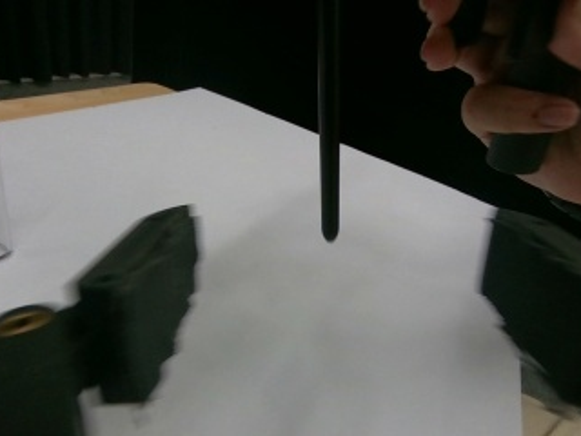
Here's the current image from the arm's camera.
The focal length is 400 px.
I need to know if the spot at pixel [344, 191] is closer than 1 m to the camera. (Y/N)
Y.

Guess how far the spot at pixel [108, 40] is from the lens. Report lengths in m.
2.33

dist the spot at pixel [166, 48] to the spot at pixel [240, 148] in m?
1.08

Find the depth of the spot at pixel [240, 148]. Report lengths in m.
0.48

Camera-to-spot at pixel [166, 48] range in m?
1.37

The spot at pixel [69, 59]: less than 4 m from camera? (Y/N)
Y.

